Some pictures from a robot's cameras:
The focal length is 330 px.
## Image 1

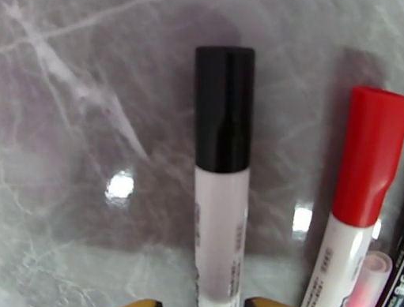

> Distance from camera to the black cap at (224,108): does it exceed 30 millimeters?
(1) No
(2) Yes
2
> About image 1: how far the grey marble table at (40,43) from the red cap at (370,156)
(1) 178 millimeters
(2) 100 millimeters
2
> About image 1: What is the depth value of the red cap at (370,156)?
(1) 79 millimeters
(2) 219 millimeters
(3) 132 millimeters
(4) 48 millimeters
1
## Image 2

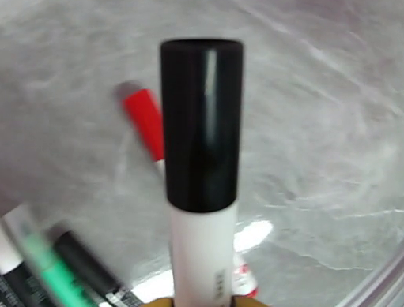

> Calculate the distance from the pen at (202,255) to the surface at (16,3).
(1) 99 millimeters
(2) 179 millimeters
2
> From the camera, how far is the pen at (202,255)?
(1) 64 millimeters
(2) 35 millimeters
1
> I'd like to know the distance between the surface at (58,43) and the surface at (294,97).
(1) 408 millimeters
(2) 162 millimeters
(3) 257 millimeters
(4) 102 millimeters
2
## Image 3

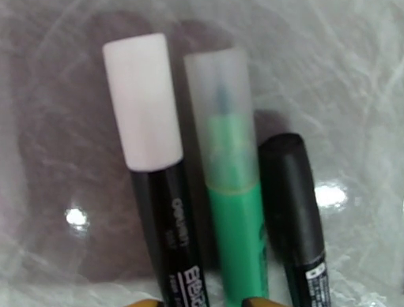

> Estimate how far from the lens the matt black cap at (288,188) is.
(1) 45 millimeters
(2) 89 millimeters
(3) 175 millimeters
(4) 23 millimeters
2
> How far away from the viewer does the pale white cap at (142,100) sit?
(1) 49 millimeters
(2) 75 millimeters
2
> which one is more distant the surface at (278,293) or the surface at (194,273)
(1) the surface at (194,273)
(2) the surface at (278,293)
2
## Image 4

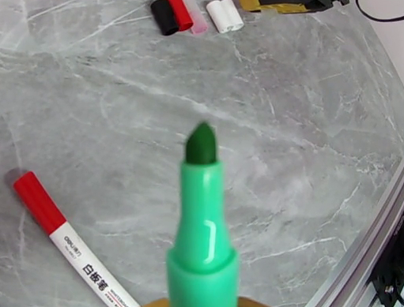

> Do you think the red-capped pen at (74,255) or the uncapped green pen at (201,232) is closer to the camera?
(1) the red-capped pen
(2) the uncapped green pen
2
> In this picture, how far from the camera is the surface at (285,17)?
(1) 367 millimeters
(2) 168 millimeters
1
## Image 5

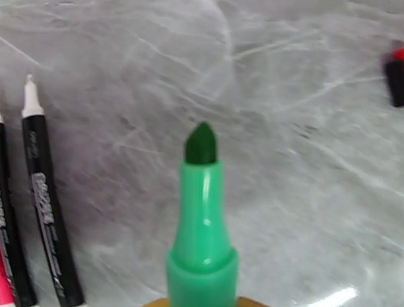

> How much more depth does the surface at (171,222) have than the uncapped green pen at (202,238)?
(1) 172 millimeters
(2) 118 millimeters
2
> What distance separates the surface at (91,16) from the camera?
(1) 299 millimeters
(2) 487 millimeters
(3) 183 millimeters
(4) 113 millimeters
3
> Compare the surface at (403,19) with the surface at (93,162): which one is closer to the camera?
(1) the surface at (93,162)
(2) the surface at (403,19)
1
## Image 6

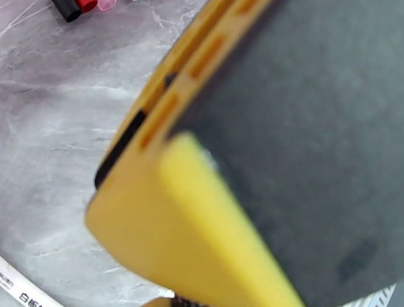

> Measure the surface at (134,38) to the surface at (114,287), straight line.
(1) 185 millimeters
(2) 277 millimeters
1
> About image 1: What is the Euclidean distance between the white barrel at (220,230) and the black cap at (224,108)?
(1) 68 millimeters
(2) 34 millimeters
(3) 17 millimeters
2
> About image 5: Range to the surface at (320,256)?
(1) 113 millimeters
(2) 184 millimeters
2
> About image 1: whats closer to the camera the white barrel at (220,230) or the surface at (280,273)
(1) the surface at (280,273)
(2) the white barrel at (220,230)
2
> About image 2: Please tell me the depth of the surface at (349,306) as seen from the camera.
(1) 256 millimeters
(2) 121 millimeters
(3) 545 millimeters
1
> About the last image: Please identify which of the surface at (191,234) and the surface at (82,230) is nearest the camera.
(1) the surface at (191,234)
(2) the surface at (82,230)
1
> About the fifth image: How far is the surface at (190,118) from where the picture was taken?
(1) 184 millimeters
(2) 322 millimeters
1
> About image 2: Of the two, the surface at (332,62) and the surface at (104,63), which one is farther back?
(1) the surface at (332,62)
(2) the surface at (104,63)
1
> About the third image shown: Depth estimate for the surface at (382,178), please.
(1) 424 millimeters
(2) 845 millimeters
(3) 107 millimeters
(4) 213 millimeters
3
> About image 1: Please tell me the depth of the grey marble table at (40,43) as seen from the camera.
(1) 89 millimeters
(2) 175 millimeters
1
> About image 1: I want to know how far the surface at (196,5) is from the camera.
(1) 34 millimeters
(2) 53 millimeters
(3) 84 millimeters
3
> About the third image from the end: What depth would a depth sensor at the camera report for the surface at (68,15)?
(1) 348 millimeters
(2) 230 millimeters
2
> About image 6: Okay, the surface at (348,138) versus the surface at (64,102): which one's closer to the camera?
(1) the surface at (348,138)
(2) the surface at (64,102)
1
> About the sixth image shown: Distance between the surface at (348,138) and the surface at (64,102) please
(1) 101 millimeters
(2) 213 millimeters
2
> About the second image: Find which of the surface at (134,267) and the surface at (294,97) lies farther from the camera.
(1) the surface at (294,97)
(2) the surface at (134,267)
1
